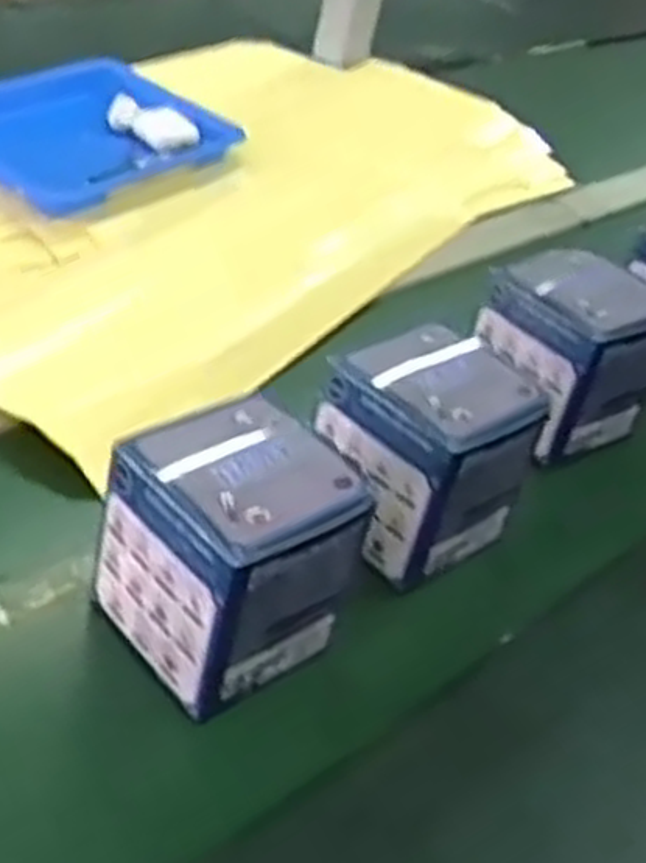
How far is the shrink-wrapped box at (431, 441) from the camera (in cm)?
54.5
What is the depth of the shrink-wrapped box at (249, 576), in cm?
46.4
